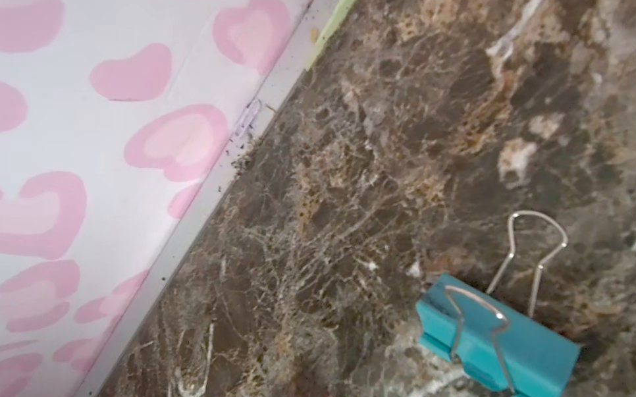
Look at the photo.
Query: Give an estimate of the distance between pixel column 300, row 270 and pixel column 77, row 214. (Unit: m)
Result: 0.142
Query: Give an estimate of the distance between pixel column 584, row 266 and pixel column 0, row 340. (Unit: m)
Result: 0.359
Query: Give an estimate of the distance between pixel column 359, row 235 and pixel column 608, row 46. (Unit: m)
Result: 0.115
Query: does pixel column 584, row 266 exceed 0.08 meters in distance from the camera
(Y/N)
Result: Y
Query: In this photo, does pixel column 0, row 340 lie less than 0.7 meters from the point the shot was taken from? (Y/N)
Result: Y
Query: In terms of distance from the camera, does pixel column 359, row 235 exceed pixel column 309, row 32? (Y/N)
Result: N
Query: What's the distance from my viewpoint to pixel column 77, row 214, in m?
Result: 0.269
Query: camera to pixel column 608, row 46 distance pls
(Unit: m)
Result: 0.137
